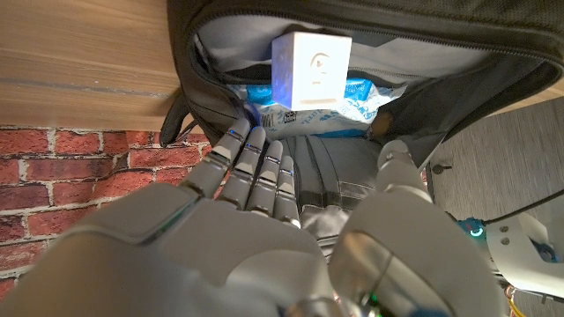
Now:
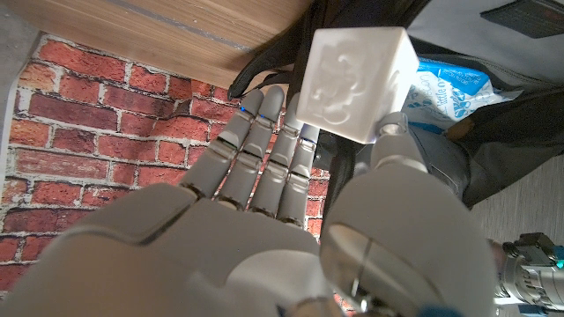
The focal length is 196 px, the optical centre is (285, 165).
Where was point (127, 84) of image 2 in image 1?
[53, 152]
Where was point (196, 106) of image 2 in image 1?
[136, 157]
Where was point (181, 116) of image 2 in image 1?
[119, 172]
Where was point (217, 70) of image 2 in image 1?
[146, 118]
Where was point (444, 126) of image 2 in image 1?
[363, 127]
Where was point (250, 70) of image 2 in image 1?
[174, 113]
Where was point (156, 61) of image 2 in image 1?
[80, 122]
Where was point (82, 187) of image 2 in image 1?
[15, 278]
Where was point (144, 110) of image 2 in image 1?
[80, 174]
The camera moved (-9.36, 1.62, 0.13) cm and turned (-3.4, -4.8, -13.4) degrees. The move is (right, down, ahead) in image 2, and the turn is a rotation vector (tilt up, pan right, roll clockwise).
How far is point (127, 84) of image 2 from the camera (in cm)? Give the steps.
In image 1: (53, 152)
Lens distortion: small, but non-square pixels can throw off triangulation
Depth ≈ 56.7 cm
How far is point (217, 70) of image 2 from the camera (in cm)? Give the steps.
In image 1: (146, 118)
Lens distortion: small, but non-square pixels can throw off triangulation
Depth ≈ 51.2 cm
